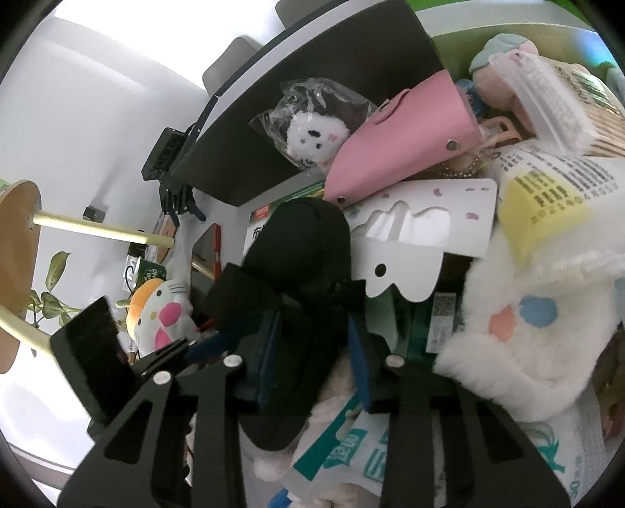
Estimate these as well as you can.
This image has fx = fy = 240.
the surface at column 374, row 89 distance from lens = 0.156 m
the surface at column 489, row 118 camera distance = 0.118 m
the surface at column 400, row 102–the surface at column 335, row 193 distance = 0.074 m
